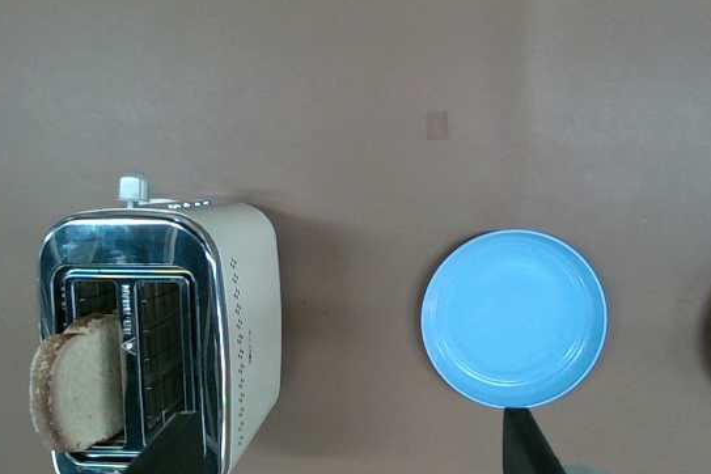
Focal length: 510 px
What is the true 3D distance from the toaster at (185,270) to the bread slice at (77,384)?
The actual distance between the toaster at (185,270) and the bread slice at (77,384) is close to 11.8cm.

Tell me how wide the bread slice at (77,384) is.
Edge to edge, the bread slice at (77,384) spans 7.0cm.

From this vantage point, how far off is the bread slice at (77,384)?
By my estimate, the bread slice at (77,384) is 38.4cm from the camera.

